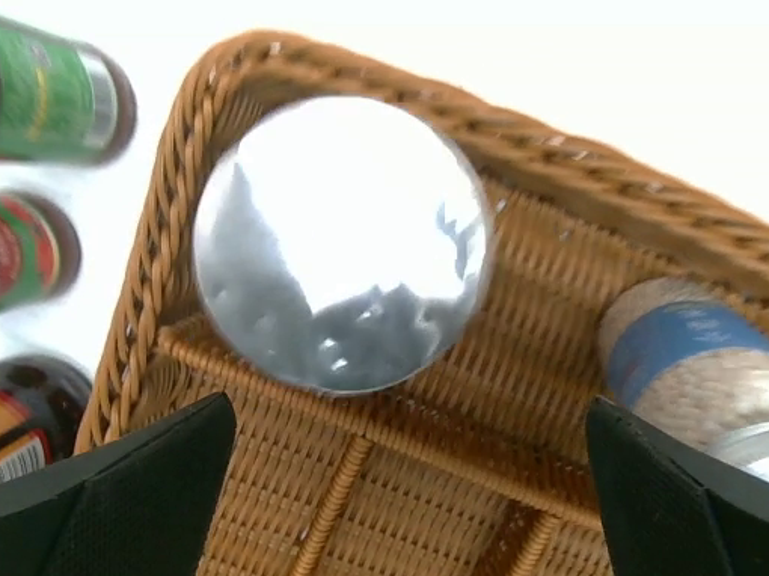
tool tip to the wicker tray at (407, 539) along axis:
3.2 cm
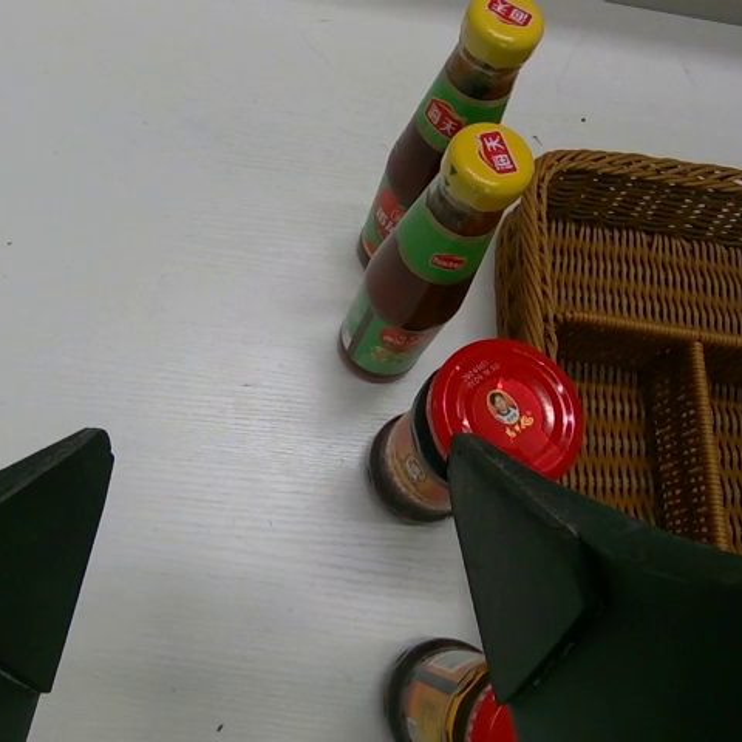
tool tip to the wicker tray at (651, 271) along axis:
25.5 cm
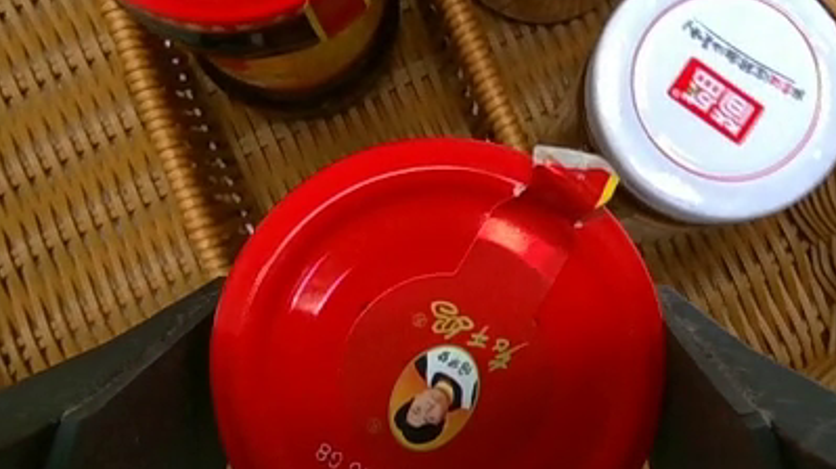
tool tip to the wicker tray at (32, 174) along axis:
9.4 cm
